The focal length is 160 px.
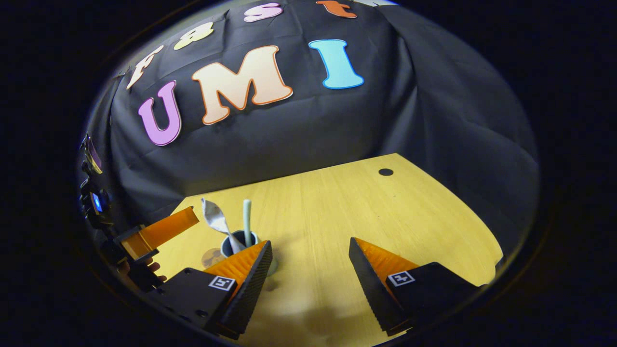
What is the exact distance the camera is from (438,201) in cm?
28.8

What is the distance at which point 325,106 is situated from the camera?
1.628ft

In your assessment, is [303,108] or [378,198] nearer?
[378,198]

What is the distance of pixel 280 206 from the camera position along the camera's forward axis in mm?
438

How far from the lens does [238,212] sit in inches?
17.68

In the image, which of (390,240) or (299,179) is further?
(299,179)

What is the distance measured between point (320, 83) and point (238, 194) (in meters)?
0.56

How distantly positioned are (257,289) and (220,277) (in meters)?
0.03

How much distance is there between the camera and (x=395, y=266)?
8.0 cm

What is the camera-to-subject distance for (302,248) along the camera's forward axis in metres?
0.29

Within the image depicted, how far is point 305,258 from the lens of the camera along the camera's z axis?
0.874ft

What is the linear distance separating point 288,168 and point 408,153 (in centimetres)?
55.1

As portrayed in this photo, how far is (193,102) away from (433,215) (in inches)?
34.41

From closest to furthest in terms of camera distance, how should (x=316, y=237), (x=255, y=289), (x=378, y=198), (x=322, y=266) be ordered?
(x=255, y=289)
(x=322, y=266)
(x=316, y=237)
(x=378, y=198)

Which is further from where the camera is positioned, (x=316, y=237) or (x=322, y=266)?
(x=316, y=237)

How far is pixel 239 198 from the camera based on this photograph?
52.5cm

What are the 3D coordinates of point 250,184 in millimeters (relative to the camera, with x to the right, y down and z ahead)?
(-238, 33, 601)

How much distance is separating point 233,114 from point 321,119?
32.6 cm

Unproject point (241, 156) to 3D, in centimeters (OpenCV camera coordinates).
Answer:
(-26.4, -9.4, 55.7)

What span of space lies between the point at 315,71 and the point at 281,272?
665mm

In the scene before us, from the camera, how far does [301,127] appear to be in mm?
529

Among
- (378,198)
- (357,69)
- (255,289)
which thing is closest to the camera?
(255,289)

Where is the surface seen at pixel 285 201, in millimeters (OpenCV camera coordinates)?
(-70, 82, 455)
